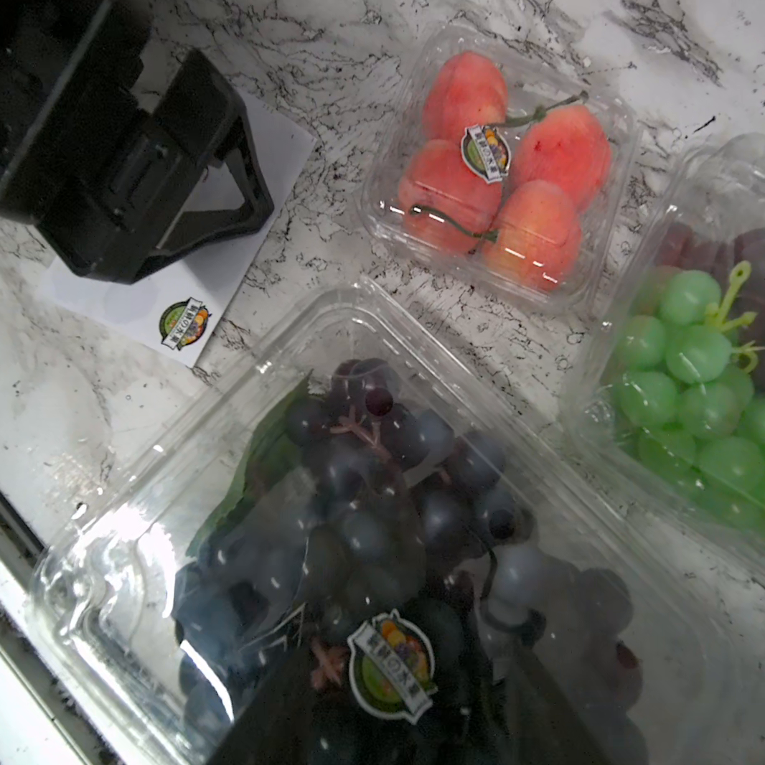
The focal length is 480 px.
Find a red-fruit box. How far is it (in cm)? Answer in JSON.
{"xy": [494, 184], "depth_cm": 20.1}
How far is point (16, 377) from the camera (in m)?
0.205
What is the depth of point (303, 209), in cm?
23.5
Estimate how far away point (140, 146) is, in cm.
14.7
